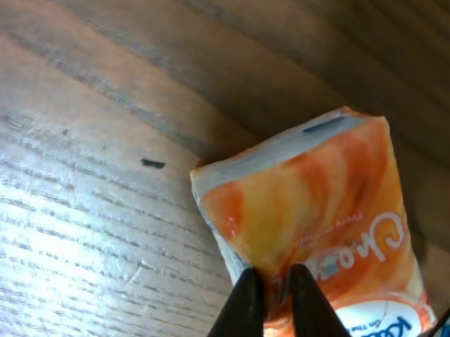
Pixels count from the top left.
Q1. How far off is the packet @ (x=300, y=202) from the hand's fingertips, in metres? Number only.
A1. 0.028

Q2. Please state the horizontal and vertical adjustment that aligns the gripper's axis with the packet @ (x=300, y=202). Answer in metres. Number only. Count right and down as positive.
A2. 0.009, -0.026

